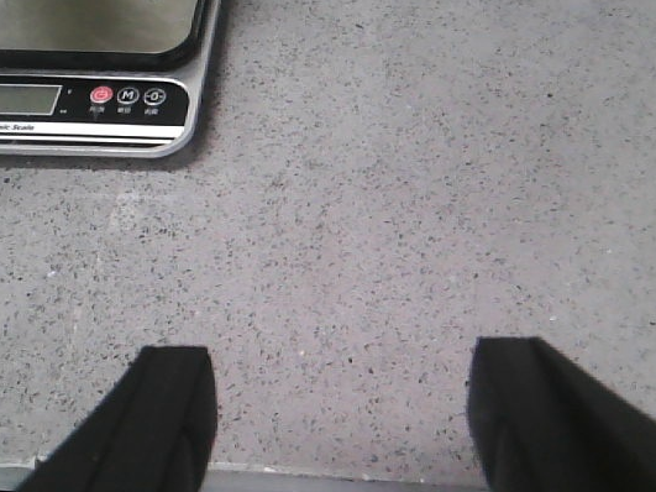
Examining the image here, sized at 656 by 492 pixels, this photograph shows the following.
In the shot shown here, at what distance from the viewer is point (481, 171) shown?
12.90 inches

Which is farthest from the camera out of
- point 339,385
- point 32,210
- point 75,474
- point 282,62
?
point 282,62

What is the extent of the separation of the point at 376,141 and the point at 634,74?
164 millimetres

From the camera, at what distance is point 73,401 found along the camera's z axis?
26.8 centimetres

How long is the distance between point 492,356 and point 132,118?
26.9 cm

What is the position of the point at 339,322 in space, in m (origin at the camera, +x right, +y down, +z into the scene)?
(0.005, 0.035, 0.284)

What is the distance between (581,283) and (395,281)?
0.289ft

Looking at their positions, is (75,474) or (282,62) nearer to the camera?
(75,474)

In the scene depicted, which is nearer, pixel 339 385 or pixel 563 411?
pixel 563 411

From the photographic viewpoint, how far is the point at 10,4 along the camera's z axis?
0.348 metres

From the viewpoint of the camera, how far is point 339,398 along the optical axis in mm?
266

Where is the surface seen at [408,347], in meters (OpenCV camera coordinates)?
(0.036, 0.046, 0.277)

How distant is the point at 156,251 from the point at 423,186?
0.466ft

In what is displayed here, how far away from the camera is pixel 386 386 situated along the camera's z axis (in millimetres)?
269

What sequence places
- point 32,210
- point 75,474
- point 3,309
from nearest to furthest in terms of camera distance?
point 75,474 → point 3,309 → point 32,210

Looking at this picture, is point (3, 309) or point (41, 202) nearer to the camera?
point (3, 309)

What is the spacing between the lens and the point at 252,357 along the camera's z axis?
276 mm

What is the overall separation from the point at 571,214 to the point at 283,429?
17.9 cm

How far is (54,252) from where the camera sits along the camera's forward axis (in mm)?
305

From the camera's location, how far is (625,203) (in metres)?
0.316

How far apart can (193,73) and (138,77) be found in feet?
0.097

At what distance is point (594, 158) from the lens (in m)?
0.331

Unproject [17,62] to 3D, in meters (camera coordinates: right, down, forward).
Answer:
(-0.172, -0.102, 0.337)
